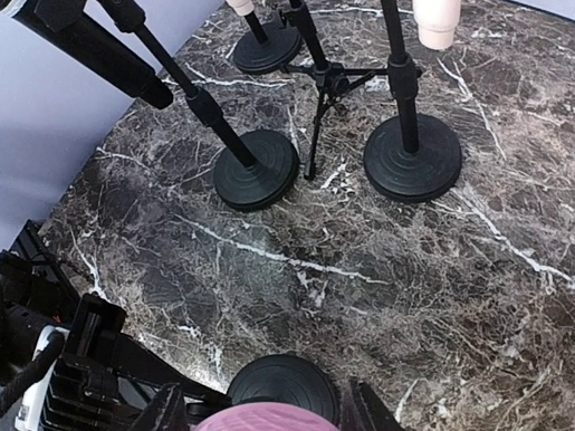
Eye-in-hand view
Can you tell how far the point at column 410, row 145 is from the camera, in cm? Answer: In this image, the depth of the point at column 410, row 145 is roughly 37.3cm.
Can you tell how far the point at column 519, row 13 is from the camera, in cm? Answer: In this image, the depth of the point at column 519, row 13 is roughly 43.4cm.
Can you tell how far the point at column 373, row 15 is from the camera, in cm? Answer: In this image, the depth of the point at column 373, row 15 is roughly 52.2cm.
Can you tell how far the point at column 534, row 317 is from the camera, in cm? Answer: In this image, the depth of the point at column 534, row 317 is roughly 29.4cm.
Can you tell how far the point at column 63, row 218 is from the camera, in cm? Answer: In this image, the depth of the point at column 63, row 218 is roughly 57.1cm.
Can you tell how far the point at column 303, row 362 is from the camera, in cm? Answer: In this image, the depth of the point at column 303, row 362 is roughly 34.0cm.
